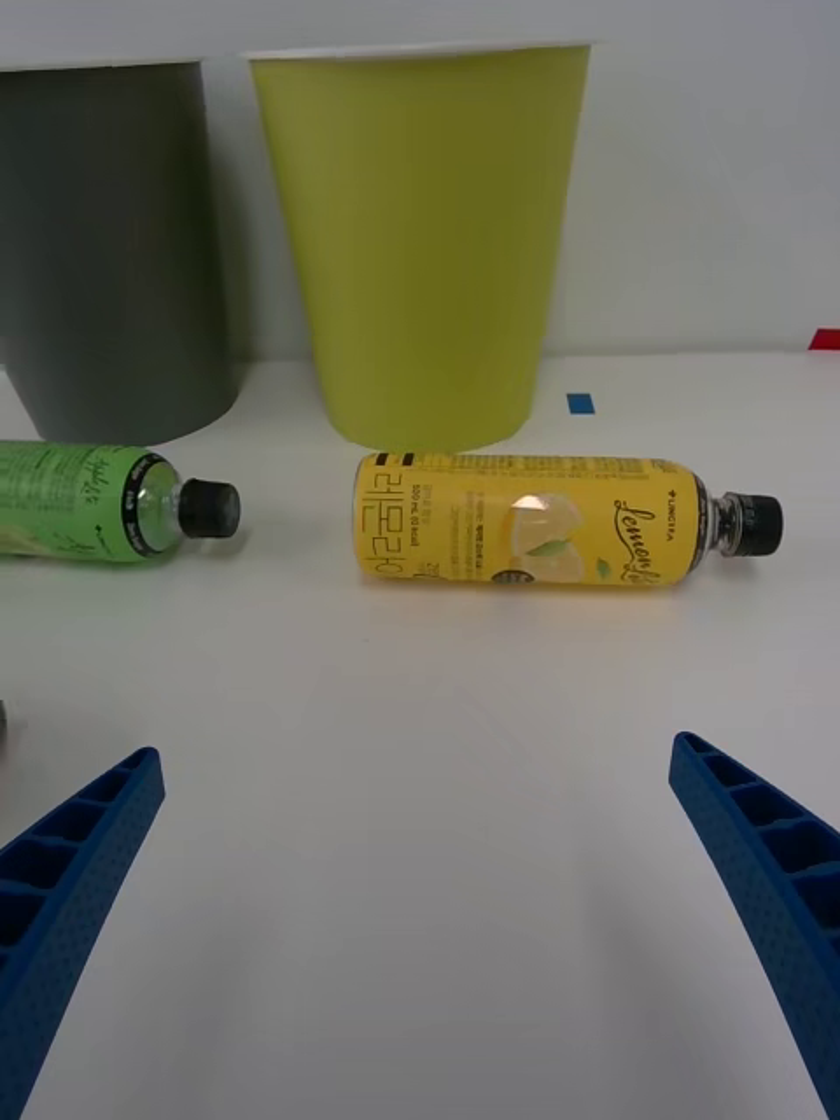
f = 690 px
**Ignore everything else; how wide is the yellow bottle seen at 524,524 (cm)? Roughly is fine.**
6cm

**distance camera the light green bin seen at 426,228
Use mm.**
378mm

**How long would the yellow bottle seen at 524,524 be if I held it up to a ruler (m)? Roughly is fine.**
0.21m

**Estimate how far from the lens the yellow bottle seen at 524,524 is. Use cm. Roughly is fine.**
32cm

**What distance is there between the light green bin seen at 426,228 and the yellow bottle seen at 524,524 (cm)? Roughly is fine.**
18cm

